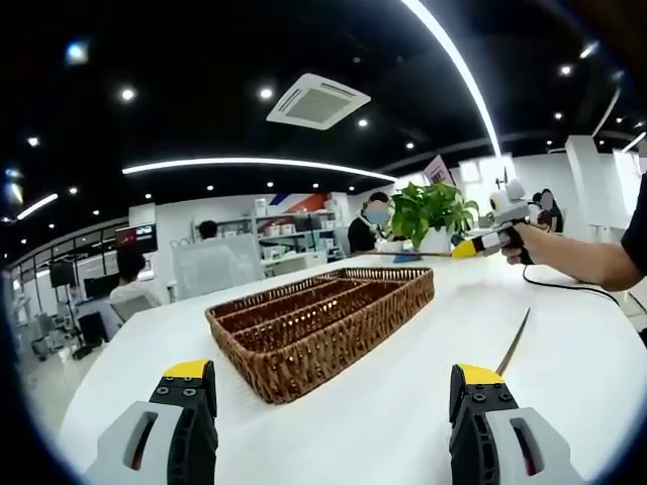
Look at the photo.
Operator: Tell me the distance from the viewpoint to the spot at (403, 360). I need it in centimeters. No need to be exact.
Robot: 19 centimetres
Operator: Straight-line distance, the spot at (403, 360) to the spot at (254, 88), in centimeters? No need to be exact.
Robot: 249 centimetres
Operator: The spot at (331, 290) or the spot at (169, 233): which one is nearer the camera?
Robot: the spot at (331, 290)
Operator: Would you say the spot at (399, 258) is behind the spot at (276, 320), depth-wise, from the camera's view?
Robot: yes
